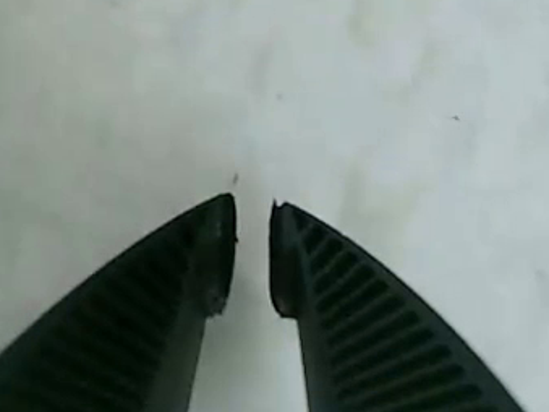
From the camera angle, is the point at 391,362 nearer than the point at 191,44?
Yes

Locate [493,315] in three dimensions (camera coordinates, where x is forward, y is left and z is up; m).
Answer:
(0.138, -0.041, -0.020)

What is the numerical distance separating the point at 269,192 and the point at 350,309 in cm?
4.0

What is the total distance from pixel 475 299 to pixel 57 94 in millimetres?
88

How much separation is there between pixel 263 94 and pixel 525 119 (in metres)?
0.050

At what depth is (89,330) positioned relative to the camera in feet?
0.335

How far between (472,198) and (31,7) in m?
0.092

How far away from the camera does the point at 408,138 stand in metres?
0.138

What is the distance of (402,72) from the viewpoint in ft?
0.453

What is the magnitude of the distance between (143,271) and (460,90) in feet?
0.227

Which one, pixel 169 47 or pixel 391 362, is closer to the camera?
pixel 391 362

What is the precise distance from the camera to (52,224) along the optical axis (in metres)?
0.140

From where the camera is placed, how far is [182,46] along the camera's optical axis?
0.139 metres

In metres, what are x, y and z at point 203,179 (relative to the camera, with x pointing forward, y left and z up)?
(0.140, 0.014, 0.005)

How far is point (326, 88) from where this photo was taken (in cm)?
13.9

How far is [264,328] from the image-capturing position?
14.0cm

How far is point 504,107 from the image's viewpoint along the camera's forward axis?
0.138 m

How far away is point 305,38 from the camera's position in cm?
13.9

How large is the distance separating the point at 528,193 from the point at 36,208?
0.093 m

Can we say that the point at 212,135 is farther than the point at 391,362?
Yes

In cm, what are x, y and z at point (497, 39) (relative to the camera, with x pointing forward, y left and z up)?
(13.7, -4.3, 3.2)
